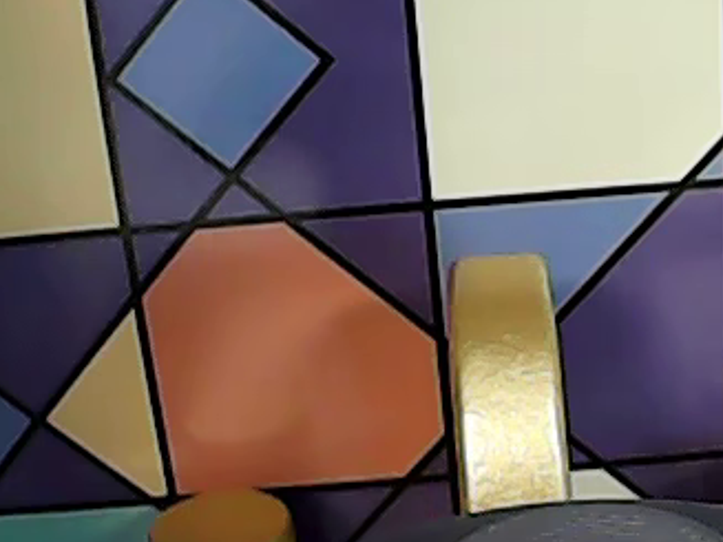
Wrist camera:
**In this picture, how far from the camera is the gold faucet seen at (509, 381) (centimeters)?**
About 22.8 cm.

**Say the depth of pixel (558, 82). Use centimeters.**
About 27.9 cm.

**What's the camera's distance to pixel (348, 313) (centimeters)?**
About 29.8 cm.

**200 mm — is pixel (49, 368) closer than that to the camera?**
No.

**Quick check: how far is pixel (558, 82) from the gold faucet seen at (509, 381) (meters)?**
About 0.075 m.

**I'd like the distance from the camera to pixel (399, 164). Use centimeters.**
About 28.6 cm.

